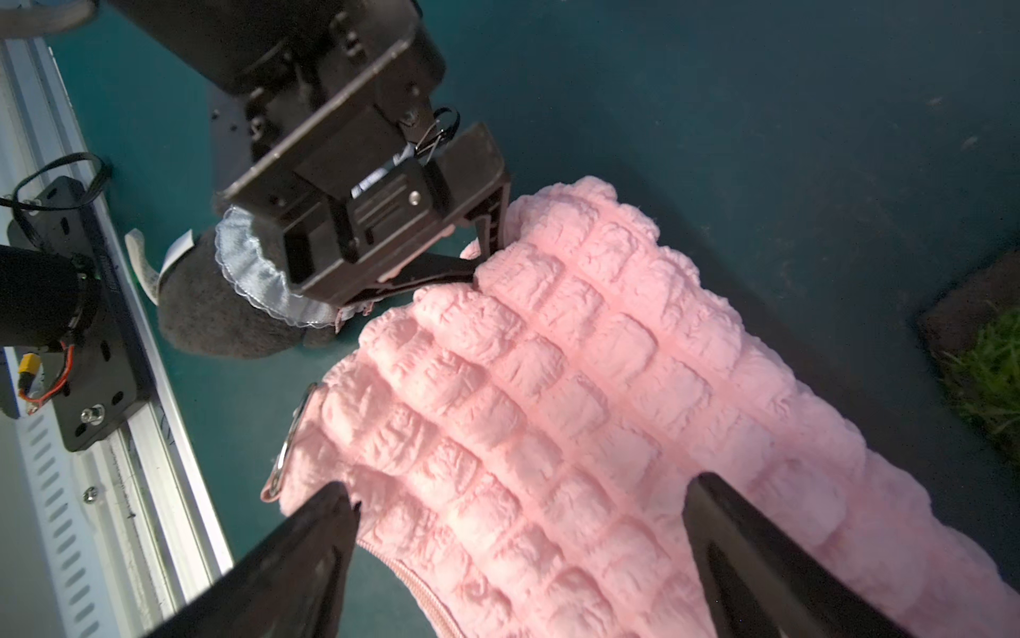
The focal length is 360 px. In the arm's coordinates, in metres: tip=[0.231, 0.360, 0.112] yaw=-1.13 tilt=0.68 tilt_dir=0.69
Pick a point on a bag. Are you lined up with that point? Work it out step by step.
Bag: at (552, 414)
Going straight down, the gripper lands at: (531, 473)
Gap right in the picture ≈ 0.008 m
Gap up in the picture ≈ 0.020 m
Picture right, in the arm's axes = (cos(yaw), sin(yaw)) = (cos(-1.13), sin(-1.13)) = (0.427, -0.904)
Picture up, in the arm's axes = (-sin(yaw), cos(yaw)) = (0.904, 0.427)
Move = gap right × picture right + gap up × picture up = 0.008 × (0.427, -0.904) + 0.020 × (0.904, 0.427) = (0.021, 0.001) m
New position = tip + move = (0.231, 0.360) + (0.021, 0.001) = (0.252, 0.361) m
Length of the move = √(0.021² + 0.001²) = 0.021 m
Lined up (within 0.02 m)? 0.021 ≥ 0.02, so no
